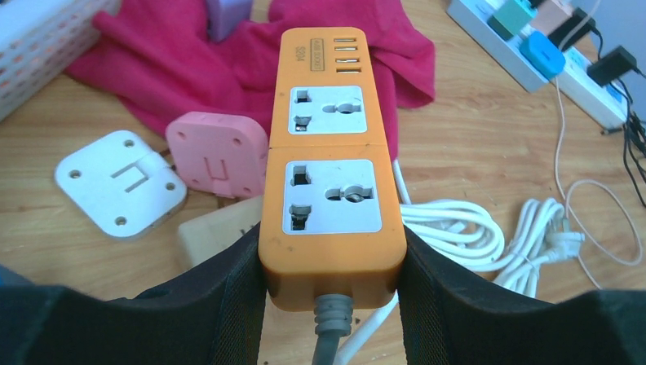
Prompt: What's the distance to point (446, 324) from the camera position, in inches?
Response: The camera is 3.0 inches from point (446, 324).

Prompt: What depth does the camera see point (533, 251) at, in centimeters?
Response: 33.4 centimeters.

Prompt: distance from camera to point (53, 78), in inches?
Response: Somewhere near 9.8 inches.

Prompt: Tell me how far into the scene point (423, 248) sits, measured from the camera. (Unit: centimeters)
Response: Somewhere near 11.1 centimeters.

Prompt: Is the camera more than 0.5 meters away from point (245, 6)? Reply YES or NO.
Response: NO

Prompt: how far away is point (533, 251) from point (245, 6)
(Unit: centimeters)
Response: About 34.3 centimeters.

